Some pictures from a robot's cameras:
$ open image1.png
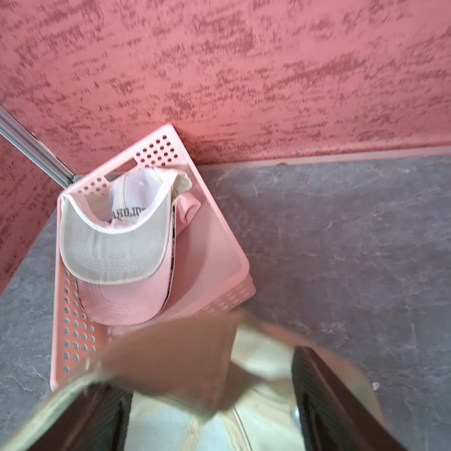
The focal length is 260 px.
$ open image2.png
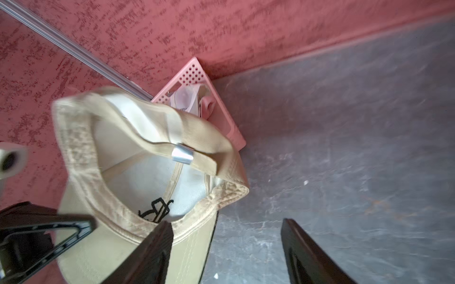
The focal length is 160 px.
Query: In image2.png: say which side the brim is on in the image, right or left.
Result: Left.
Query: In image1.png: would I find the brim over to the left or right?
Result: Left.
